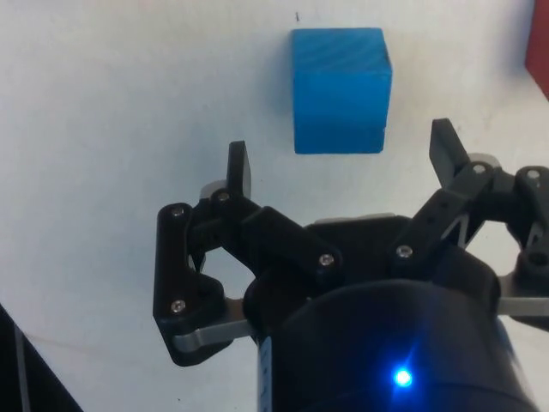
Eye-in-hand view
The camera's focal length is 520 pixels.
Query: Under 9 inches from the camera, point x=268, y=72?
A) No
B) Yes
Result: A) No
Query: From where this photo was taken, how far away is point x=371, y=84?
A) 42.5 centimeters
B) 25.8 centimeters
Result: B) 25.8 centimeters
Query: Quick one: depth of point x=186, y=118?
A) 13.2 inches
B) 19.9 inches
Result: A) 13.2 inches
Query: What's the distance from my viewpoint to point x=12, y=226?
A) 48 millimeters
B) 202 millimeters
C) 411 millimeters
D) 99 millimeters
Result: C) 411 millimeters
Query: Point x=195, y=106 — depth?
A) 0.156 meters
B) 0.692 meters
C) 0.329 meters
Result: C) 0.329 meters
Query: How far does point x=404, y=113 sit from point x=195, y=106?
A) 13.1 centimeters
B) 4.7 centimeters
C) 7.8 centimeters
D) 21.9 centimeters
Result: A) 13.1 centimeters
